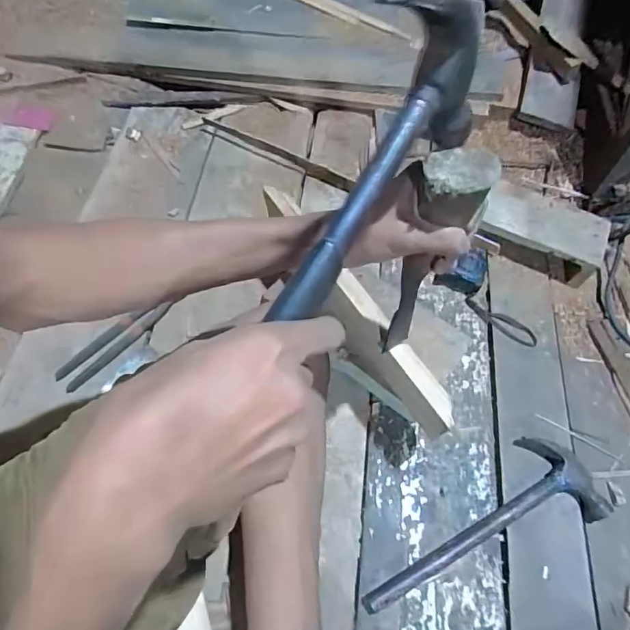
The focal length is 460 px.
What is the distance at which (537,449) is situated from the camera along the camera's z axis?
618 millimetres

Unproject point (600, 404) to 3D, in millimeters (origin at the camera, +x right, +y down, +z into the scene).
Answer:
(414, 130, 665)

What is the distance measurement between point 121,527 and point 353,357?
0.458m

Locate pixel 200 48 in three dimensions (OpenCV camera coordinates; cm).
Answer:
(-23.4, -54.4, 93.5)

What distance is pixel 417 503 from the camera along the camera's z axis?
0.594m

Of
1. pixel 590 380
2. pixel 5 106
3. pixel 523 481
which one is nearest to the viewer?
pixel 523 481

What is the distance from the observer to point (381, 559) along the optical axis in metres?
0.559

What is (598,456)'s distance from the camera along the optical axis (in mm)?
627

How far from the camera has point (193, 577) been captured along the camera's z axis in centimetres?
43.1

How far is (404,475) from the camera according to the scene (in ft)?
2.002

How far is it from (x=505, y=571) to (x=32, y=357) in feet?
2.331

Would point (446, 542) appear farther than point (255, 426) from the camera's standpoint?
Yes

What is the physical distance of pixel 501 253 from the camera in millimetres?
771

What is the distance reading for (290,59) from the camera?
0.914 metres

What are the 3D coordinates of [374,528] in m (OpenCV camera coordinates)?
(0.075, 0.269, 0.576)

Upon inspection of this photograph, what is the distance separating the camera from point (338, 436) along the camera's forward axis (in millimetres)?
625

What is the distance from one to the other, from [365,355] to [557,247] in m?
0.382

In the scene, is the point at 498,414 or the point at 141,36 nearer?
the point at 498,414

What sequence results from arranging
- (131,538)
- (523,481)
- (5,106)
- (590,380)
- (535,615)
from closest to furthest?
(131,538), (535,615), (523,481), (590,380), (5,106)

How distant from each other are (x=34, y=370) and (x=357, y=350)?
0.478m

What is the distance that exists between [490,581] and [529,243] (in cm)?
48.9

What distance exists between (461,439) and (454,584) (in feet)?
0.586

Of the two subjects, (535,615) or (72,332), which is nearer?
(535,615)
